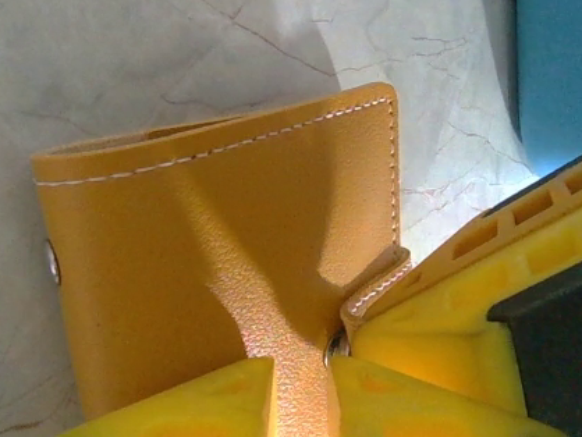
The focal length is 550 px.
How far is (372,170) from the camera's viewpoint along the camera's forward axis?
0.112 metres

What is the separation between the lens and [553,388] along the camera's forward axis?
2.81 inches

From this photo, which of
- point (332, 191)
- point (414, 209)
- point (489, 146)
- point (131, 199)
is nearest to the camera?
point (131, 199)

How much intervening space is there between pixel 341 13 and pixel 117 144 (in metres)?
0.065

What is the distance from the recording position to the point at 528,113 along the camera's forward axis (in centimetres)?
19.2

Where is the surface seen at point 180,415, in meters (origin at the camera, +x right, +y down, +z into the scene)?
(-0.014, 0.025, 0.073)

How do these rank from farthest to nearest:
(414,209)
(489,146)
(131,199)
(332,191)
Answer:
(489,146) → (414,209) → (332,191) → (131,199)

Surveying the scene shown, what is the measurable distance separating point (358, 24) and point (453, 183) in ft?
0.219

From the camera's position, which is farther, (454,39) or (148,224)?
(454,39)

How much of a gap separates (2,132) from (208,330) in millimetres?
42

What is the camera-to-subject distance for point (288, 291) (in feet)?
0.323

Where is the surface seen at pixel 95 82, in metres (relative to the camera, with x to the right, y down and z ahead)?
(-0.030, -0.021, 0.084)

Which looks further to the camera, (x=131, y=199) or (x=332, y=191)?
(x=332, y=191)

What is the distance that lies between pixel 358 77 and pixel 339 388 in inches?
3.10

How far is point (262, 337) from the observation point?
95 mm

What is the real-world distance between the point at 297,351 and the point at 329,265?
0.056 feet

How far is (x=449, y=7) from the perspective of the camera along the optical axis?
15.7 cm

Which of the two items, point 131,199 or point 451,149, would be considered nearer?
point 131,199

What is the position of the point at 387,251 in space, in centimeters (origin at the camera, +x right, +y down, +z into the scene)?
(2.1, 0.7, 12.1)

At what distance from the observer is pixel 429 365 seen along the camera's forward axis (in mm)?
84

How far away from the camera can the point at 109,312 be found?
0.076 metres

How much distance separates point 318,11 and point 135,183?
66 millimetres

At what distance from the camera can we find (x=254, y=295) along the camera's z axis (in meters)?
0.092
